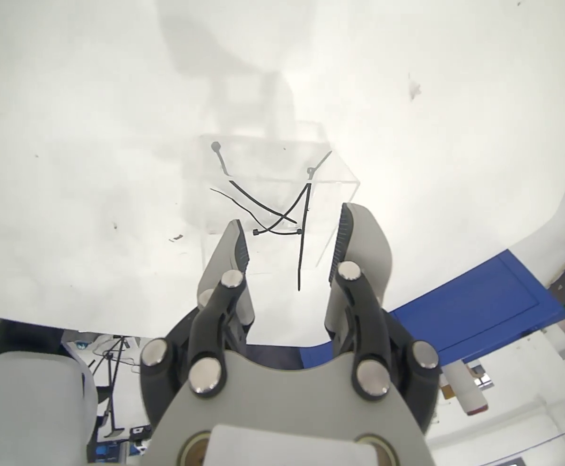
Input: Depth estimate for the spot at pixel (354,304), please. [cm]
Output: 7.6 cm
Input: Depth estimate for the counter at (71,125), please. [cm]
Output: 10.6 cm
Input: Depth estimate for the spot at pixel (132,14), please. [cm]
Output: 8.2 cm
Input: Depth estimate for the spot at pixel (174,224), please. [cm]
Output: 17.1 cm
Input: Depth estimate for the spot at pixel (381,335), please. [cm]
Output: 6.7 cm
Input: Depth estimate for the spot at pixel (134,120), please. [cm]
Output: 11.2 cm
